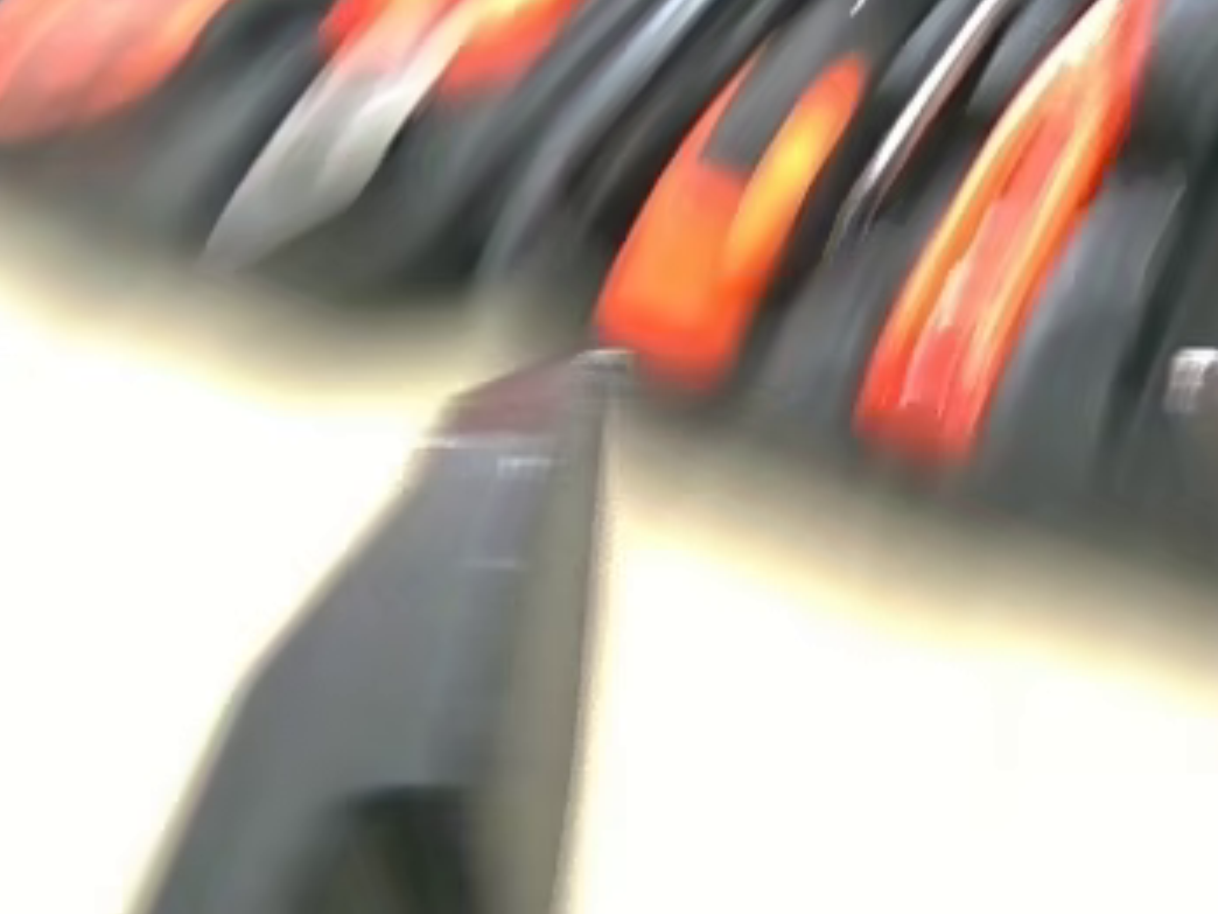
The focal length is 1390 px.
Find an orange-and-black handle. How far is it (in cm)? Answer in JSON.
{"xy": [971, 292], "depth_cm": 18.6}
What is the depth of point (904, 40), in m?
0.22
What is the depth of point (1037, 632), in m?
0.16
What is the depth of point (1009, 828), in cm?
14.6
